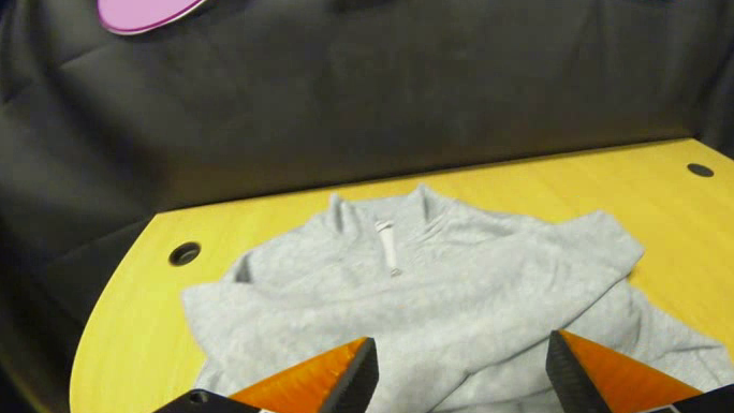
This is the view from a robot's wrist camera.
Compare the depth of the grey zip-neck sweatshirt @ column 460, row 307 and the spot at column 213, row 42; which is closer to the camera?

I'd say the grey zip-neck sweatshirt @ column 460, row 307.

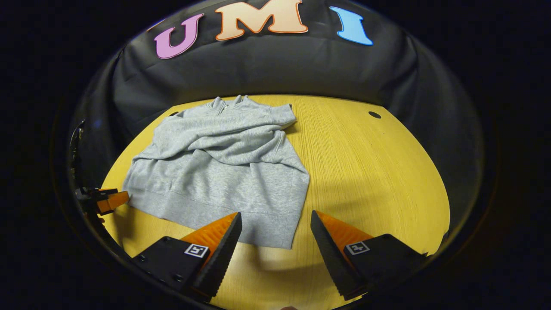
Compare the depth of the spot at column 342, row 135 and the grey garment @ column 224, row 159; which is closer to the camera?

I'd say the grey garment @ column 224, row 159.

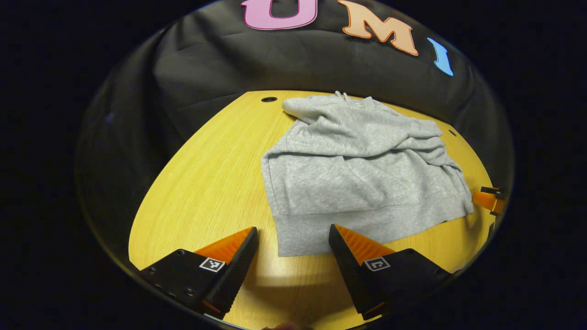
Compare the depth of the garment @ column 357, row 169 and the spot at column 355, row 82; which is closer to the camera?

I'd say the garment @ column 357, row 169.

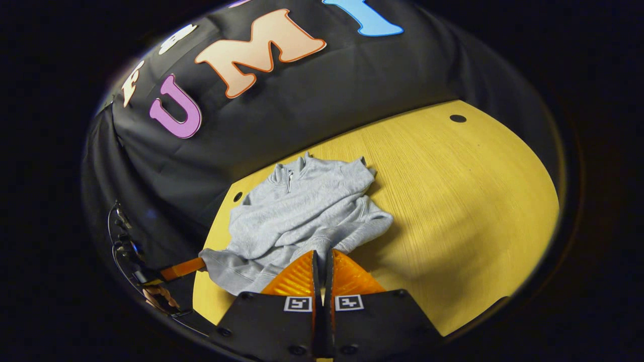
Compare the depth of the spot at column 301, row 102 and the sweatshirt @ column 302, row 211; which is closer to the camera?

I'd say the sweatshirt @ column 302, row 211.

